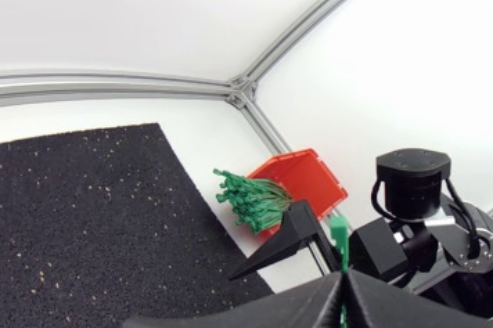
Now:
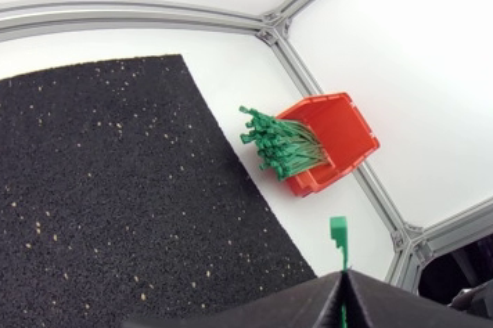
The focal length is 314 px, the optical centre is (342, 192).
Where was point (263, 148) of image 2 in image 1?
[237, 206]
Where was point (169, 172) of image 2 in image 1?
[155, 230]
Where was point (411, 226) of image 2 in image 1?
hidden
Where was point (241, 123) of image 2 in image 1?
[216, 185]
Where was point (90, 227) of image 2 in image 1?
[88, 278]
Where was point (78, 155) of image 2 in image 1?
[73, 215]
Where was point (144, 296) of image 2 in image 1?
out of view
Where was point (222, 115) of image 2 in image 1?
[198, 178]
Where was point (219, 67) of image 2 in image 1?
[193, 133]
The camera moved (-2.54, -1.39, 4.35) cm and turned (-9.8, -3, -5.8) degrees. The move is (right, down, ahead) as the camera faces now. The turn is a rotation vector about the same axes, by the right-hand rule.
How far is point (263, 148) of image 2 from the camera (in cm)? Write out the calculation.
Same point in image 1: (237, 206)
Lens distortion: small
With the camera's turn undone = (237, 206) rotated by (9.8, 3, 5.8) degrees = (256, 143)
Shift in x = 256 - 263 = -7 px, too small to triangulate
Depth ≈ 42.9 cm
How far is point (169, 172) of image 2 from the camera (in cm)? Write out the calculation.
Same point in image 1: (155, 230)
Lens distortion: too large to triangulate
Depth ≈ 35.3 cm
